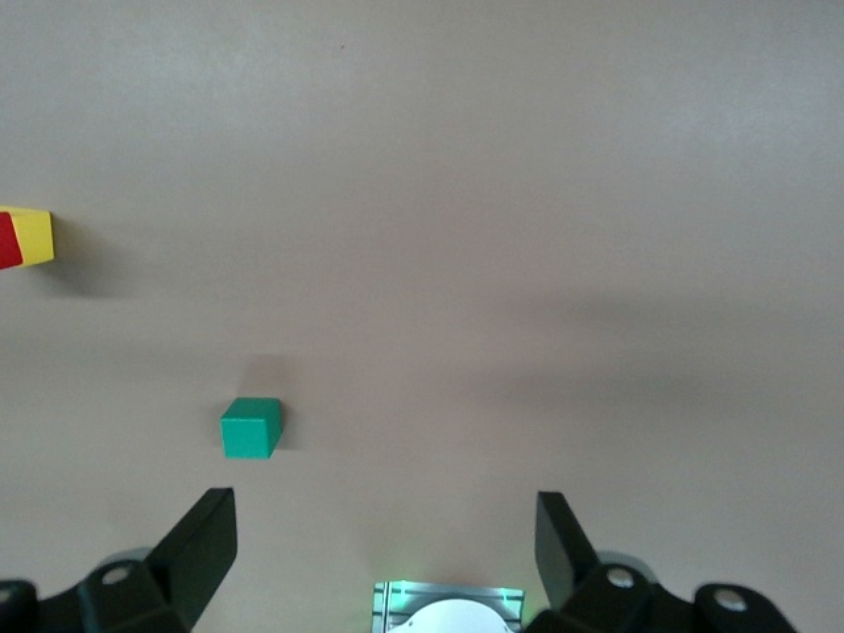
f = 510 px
In a selfie-style mirrored version of this photo, is the yellow block at (33, 227) on the right side?
yes
Rotate this image 180 degrees: would the red block at (9, 249) then appear lower than the blue block at (251, 425)?
yes
Rejecting the object shown higher in the frame, which of the blue block at (251, 425) or the yellow block at (33, 227) would be chosen?
the blue block
With the photo rotated by two full turns, is the yellow block at (33, 227) to the left or right of the blue block at (251, 425)?
left
Shove the blue block at (251, 425) away from the red block at (9, 249): does it go right or left in this picture?
right
